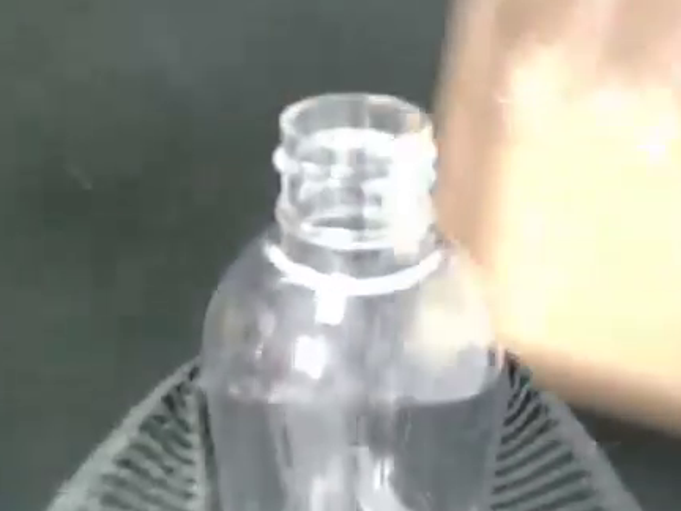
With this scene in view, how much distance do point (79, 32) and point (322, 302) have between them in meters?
0.216

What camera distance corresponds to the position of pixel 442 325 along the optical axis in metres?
0.100

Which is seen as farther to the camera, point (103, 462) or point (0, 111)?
point (0, 111)

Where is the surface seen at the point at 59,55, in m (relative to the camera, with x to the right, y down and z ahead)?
(-0.101, -0.072, 0.270)

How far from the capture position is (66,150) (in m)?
0.262

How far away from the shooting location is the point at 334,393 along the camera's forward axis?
96 millimetres

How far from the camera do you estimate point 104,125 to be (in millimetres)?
265

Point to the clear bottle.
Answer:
(350, 344)

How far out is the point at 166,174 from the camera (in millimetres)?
262

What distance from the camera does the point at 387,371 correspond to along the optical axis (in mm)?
97

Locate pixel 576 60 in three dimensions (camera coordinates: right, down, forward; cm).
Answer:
(9.7, -8.1, 28.8)

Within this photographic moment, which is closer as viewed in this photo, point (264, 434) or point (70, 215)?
point (264, 434)

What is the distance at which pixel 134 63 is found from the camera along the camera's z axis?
270mm

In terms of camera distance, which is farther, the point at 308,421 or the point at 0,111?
the point at 0,111

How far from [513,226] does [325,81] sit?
0.298ft

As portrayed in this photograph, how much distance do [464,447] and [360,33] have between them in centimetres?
21.1

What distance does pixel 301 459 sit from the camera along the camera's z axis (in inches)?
3.88
